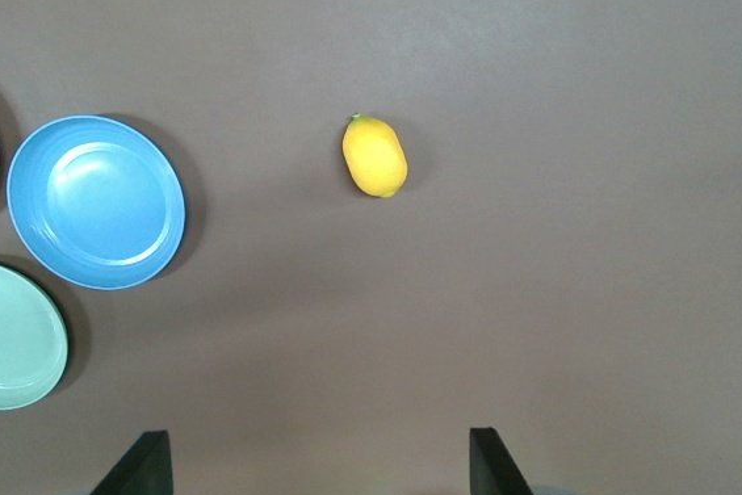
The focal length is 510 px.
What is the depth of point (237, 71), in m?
0.546
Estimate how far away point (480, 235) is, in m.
0.588
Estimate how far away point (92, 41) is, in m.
0.541
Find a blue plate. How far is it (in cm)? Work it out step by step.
Pixel: (96, 204)
Edges: (8, 202), (183, 202)
Apparent size = 183 - 8 = 175 px
Actual size ≈ 19.7 cm
Depth = focal length · actual size / apparent size = 510 · 19.7 / 175 = 57.4 cm
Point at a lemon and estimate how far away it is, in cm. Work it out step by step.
Pixel: (373, 154)
Edges: (359, 114), (389, 195)
Apparent size = √((389 - 359)² + (195 - 114)²) = 86 px
Actual size ≈ 8.9 cm
Depth = focal length · actual size / apparent size = 510 · 8.9 / 86 = 52.8 cm
